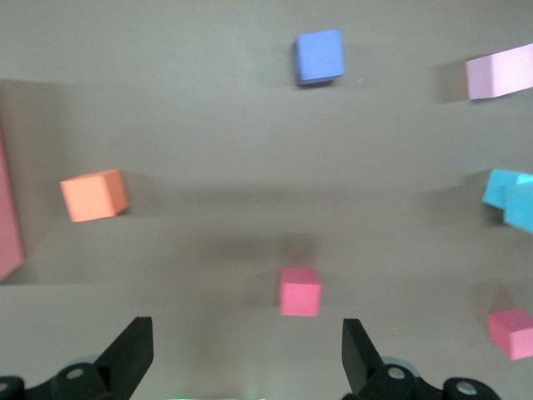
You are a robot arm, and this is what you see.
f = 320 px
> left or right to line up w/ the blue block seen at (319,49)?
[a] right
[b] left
[a] right
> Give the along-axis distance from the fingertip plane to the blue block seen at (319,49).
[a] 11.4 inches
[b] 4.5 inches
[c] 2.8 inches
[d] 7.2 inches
[a] 11.4 inches
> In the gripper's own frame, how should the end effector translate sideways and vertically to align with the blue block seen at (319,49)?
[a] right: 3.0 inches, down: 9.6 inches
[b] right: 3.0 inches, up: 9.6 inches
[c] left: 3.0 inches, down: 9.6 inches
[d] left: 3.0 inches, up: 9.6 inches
[b] right: 3.0 inches, up: 9.6 inches
